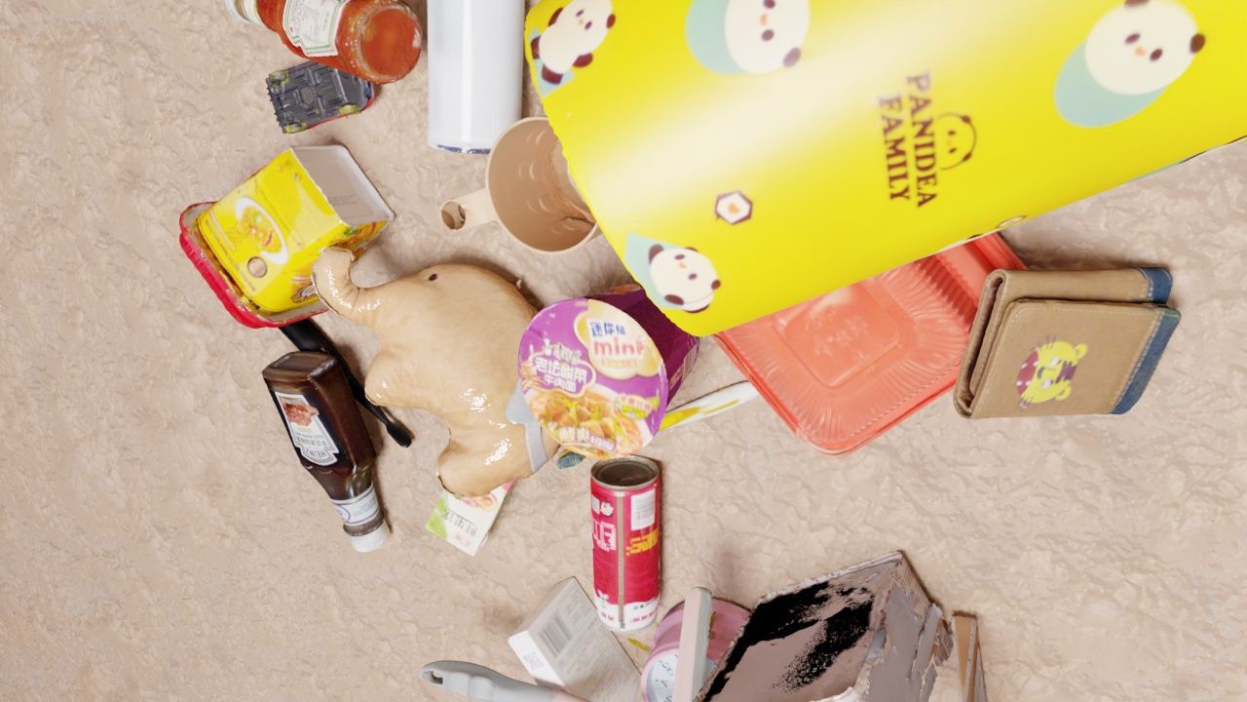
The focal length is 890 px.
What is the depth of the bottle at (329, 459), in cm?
80.0
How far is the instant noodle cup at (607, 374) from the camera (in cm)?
62.2
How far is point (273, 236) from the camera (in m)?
0.65
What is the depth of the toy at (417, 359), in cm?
67.3
